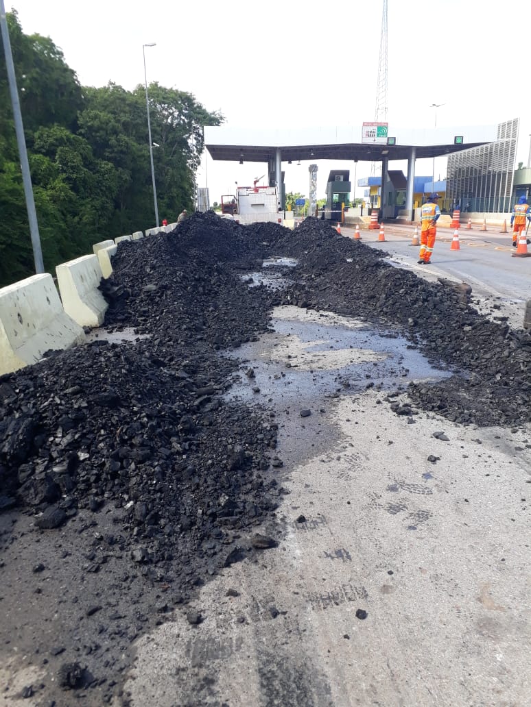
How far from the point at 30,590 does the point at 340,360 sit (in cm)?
537

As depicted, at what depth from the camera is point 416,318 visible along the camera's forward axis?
31.3 feet

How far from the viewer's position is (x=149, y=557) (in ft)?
11.4

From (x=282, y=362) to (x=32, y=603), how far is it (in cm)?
503

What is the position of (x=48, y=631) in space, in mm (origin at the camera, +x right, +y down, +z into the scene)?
(-1255, 1609, 2920)

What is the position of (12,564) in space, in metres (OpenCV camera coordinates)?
(-1.76, 1.47, 3.51)

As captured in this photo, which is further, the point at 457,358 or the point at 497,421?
the point at 457,358

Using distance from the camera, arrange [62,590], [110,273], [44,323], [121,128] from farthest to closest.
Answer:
1. [121,128]
2. [110,273]
3. [44,323]
4. [62,590]

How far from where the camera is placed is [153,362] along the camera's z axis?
678 cm

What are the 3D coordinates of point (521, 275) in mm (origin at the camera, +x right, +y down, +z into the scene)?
(7326, -2232, 14477)

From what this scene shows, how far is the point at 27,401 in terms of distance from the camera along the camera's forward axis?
4926 millimetres

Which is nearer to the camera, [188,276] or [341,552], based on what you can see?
[341,552]

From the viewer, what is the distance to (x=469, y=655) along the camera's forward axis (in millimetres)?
2705

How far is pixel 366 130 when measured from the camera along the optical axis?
42781mm

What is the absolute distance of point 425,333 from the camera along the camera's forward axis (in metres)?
8.84

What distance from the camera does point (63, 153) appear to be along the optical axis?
934 inches

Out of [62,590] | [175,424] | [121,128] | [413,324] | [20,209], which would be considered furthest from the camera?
[121,128]

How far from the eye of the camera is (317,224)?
87.9ft

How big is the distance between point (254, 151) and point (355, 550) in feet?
159

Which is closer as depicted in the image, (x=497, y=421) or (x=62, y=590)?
(x=62, y=590)

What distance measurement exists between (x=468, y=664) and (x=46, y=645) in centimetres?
230

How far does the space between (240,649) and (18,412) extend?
314cm

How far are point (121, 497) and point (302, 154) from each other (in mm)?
49836
